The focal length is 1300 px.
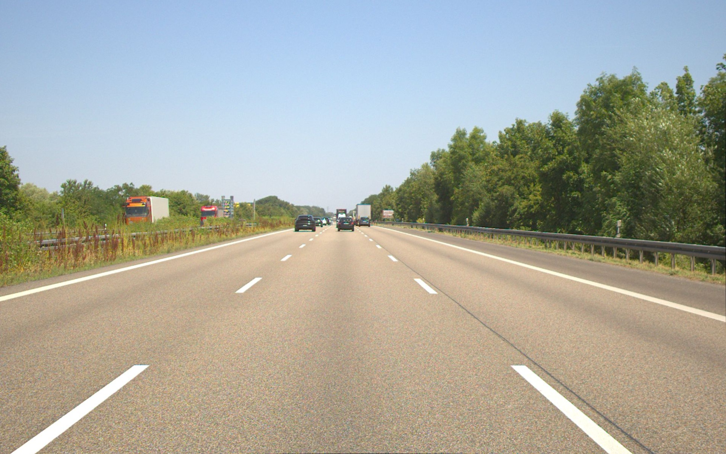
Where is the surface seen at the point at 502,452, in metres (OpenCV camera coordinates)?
(0.94, 1.52, 8.60)

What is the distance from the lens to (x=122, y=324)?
18.0 m

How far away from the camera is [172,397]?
10927 mm

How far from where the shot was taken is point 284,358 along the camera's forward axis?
13.9 meters

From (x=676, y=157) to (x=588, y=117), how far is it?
1899 centimetres

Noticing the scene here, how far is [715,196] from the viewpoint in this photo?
4541 centimetres

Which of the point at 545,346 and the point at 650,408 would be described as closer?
the point at 650,408

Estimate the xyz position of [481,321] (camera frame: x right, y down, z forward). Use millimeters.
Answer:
(1774, 1435, 18917)

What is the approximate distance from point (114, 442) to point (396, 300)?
1468cm

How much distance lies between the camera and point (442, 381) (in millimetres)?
12207

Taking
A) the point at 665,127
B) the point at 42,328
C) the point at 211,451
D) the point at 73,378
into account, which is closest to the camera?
the point at 211,451

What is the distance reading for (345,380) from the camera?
12283mm

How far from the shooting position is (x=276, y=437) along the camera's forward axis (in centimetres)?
904

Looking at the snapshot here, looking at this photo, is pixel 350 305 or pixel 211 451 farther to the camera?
pixel 350 305

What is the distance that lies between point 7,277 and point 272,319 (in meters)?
10.5

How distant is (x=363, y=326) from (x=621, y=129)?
3881 cm

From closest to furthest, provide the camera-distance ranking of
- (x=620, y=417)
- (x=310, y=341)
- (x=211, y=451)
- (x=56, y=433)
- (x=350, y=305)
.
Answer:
(x=211, y=451) < (x=56, y=433) < (x=620, y=417) < (x=310, y=341) < (x=350, y=305)

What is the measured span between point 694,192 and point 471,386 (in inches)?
1363

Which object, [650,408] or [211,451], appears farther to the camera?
[650,408]

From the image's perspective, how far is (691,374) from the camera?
12846 mm

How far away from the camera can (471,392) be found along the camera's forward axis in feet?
37.0

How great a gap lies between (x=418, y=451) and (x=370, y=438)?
0.59 m

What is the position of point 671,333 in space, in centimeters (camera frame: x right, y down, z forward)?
(415, 147, 1728)
